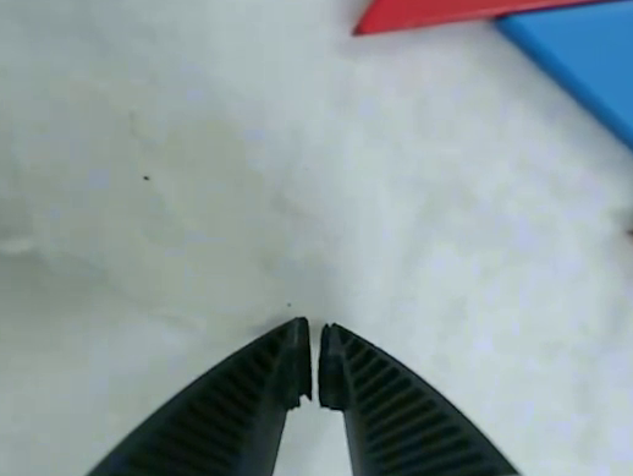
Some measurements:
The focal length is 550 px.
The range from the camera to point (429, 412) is 91 millimetres.
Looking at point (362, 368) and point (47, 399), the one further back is point (47, 399).
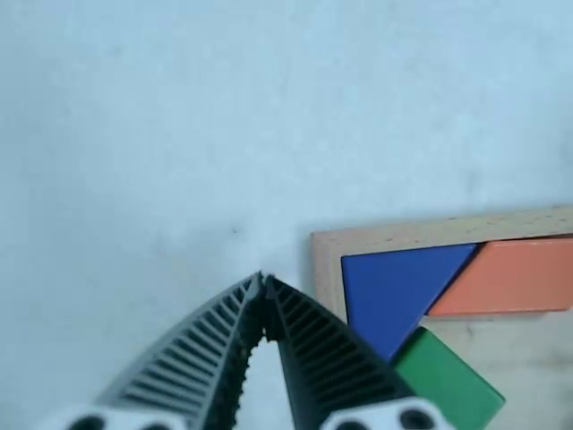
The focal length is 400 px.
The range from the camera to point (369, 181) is 158 millimetres.
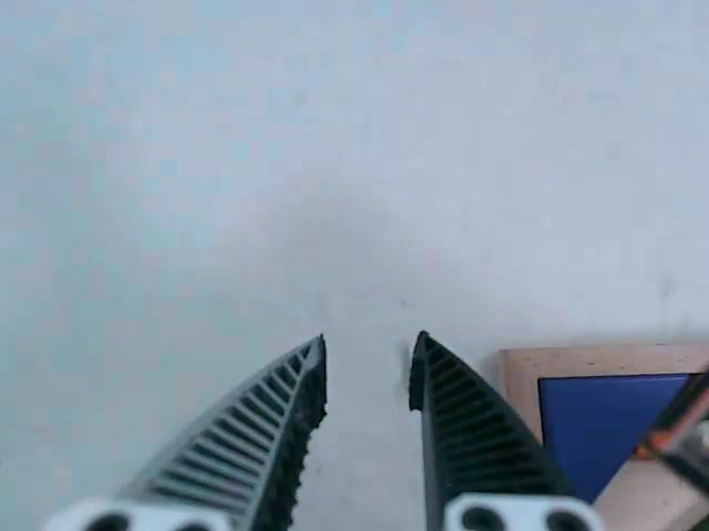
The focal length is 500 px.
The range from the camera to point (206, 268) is 183 millimetres.
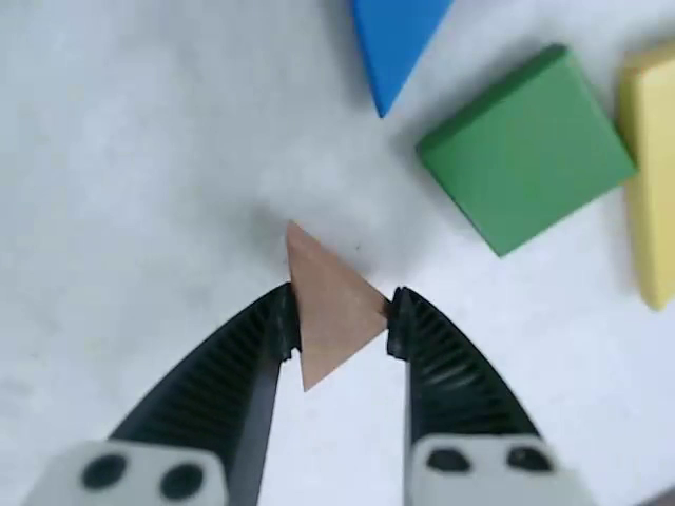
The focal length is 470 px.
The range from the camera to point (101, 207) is 125 millimetres.
